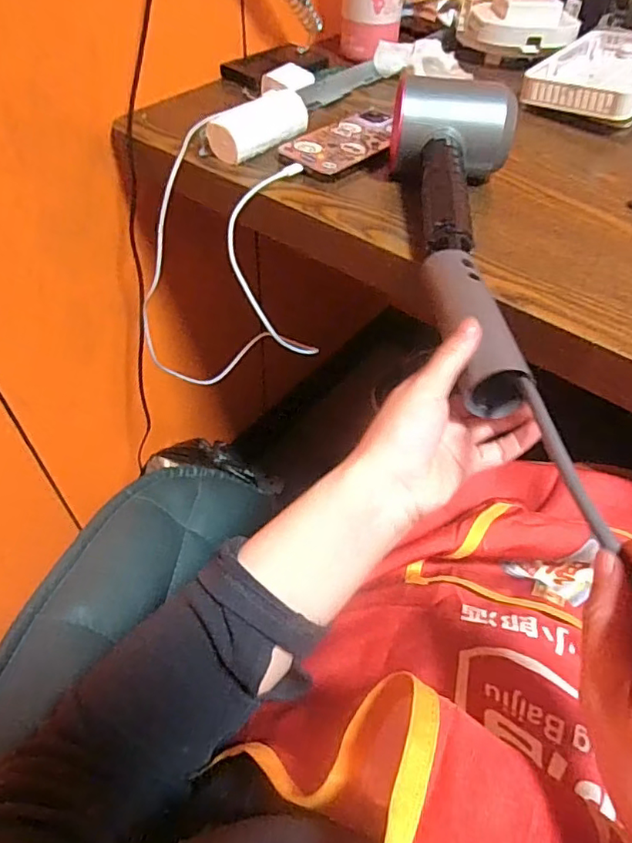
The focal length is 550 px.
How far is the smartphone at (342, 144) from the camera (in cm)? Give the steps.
Edges: (282, 159), (391, 116)
Real size parallel to the image plane ≈ 11.2 cm
Size in the image = √((391 − 282)² + (159 − 116)²) = 117 px
Depth = focal length × real size / size in the image = 550 × 11.2 / 117 = 52.6 cm
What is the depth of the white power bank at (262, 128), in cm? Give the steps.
Edges: (209, 148), (304, 103)
Real size parallel to the image plane ≈ 9.8 cm
Size in the image = √((304 − 209)² + (148 − 103)²) = 105 px
Depth = focal length × real size / size in the image = 550 × 9.8 / 105 = 51.3 cm
